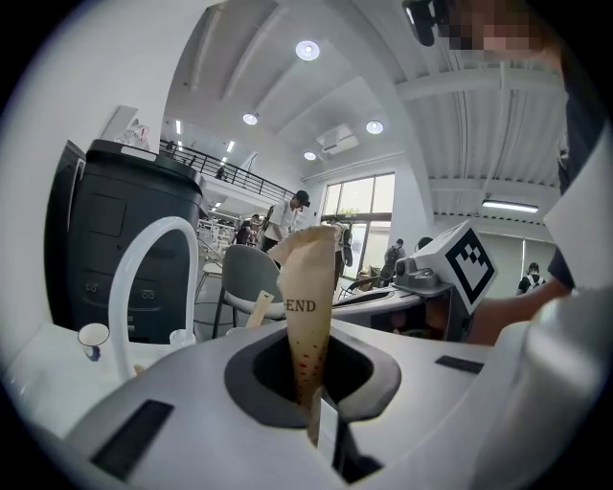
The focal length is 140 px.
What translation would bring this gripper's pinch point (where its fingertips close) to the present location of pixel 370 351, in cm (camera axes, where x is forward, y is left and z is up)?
(-5.4, -2.2, 0.4)

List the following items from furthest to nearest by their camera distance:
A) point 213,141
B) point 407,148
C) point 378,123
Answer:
point 213,141 > point 378,123 > point 407,148

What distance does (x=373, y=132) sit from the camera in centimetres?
358.4

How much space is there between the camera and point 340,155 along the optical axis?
5.499m

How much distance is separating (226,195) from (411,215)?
249.15 inches

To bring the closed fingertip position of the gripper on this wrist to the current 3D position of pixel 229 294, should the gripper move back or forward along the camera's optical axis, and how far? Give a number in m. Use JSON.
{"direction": "forward", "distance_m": 0.741}

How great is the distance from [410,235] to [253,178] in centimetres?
604.9

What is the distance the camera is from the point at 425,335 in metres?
0.105

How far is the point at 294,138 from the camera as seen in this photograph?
16.447 ft

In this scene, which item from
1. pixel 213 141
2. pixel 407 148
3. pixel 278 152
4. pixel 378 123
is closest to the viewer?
pixel 407 148

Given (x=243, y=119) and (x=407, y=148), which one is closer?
(x=407, y=148)

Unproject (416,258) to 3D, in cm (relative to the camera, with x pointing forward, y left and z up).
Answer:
(14.3, -12.7, -1.4)

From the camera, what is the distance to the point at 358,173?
5.323 meters

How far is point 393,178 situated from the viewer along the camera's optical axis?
444.4cm

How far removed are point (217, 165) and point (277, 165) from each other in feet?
8.146

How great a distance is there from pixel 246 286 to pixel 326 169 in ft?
21.635

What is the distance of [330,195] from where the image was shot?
658.4 centimetres

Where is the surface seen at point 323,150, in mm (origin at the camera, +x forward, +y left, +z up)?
(4791, -651, 3593)

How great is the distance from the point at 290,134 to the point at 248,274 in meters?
6.197

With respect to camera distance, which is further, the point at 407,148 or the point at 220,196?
the point at 220,196

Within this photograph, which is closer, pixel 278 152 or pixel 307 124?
pixel 307 124

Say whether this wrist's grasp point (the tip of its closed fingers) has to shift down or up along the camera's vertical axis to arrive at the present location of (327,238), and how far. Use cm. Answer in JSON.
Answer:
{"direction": "up", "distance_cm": 5.8}

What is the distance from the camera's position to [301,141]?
510.3cm

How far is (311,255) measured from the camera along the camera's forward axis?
0.075 m

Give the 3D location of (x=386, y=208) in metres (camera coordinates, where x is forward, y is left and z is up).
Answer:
(4.599, -2.823, 1.363)

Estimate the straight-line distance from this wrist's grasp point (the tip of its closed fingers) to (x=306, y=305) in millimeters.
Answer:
45

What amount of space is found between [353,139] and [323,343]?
6086 mm
